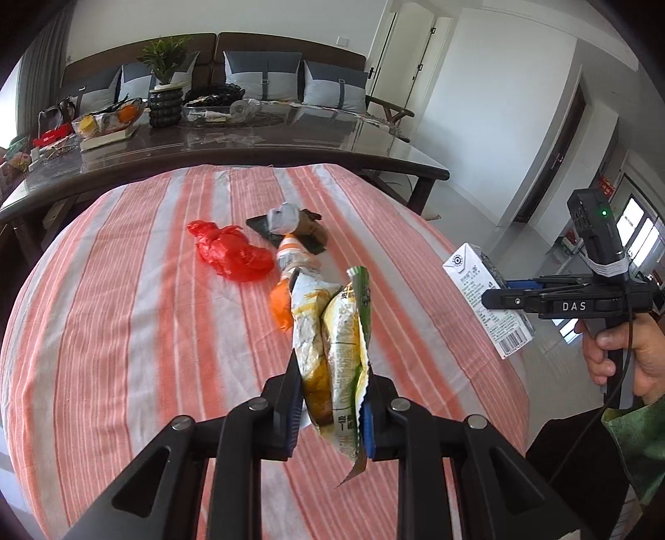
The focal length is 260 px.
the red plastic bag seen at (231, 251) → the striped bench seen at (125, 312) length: 5 inches.
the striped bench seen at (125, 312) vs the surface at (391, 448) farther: The striped bench seen at (125, 312).
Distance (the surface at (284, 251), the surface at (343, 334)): 6 inches.
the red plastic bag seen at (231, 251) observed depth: 9 inches.
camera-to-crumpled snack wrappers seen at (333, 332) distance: 4 inches.
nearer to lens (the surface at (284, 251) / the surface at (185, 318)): The surface at (185, 318).
